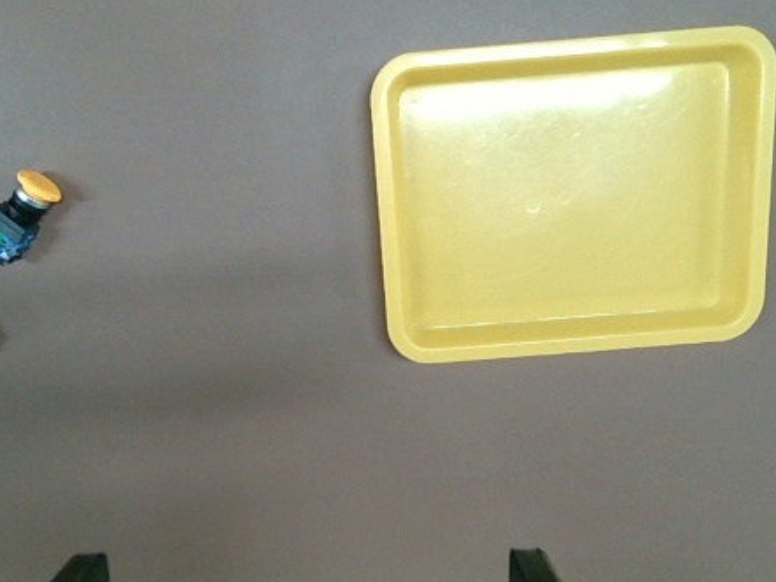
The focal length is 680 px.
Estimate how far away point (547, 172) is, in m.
0.597
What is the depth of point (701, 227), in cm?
60.6
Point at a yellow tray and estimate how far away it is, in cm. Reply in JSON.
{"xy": [571, 186], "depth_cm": 59.9}
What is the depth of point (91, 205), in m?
0.605
